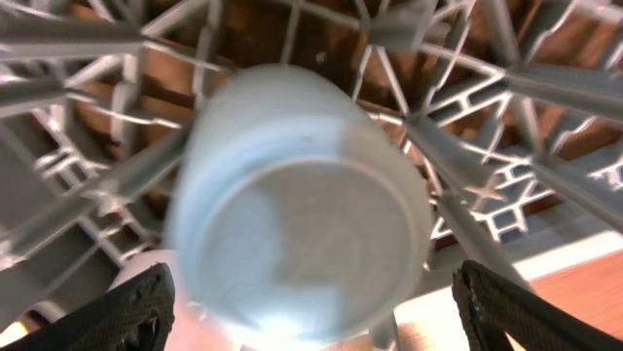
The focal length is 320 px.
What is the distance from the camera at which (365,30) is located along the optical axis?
0.147 meters

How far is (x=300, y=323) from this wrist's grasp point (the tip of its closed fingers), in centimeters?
1.7

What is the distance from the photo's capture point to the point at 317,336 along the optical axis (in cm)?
7.8

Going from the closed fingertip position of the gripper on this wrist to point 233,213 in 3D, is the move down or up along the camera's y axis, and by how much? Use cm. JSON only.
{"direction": "up", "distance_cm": 2.6}

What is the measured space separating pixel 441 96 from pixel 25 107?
0.662ft

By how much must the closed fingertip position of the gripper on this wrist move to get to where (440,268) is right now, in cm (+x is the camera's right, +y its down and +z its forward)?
(8.4, 2.5, 10.5)

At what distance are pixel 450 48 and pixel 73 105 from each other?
205mm

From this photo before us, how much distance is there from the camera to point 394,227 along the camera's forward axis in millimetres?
78

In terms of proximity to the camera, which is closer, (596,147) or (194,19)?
(194,19)

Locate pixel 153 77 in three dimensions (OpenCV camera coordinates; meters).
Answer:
(-0.087, -0.054, 0.176)

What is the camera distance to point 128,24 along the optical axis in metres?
0.148

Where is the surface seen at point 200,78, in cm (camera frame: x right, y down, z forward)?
(-5.2, -4.6, 15.2)

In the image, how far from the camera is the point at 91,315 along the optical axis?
6.4 cm

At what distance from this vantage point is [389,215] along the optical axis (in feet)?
0.254

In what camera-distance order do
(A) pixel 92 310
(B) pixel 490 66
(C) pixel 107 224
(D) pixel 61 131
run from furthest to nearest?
1. (C) pixel 107 224
2. (D) pixel 61 131
3. (B) pixel 490 66
4. (A) pixel 92 310

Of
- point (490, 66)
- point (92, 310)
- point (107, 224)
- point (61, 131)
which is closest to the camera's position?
point (92, 310)

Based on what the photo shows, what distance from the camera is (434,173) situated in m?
0.180

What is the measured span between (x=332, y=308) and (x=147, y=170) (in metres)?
0.084

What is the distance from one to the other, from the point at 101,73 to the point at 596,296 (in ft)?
1.159

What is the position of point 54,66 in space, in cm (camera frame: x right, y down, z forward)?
(-13.1, -5.5, 16.0)

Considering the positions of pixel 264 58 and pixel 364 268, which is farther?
pixel 264 58

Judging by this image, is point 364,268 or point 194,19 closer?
point 364,268

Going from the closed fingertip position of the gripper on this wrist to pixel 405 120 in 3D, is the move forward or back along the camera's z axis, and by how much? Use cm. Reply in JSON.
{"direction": "forward", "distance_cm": 6.8}

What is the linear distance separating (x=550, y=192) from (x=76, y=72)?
26.9 centimetres

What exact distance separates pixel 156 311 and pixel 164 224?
0.136 m

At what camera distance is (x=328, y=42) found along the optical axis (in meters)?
0.164

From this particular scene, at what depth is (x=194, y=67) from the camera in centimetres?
17.2
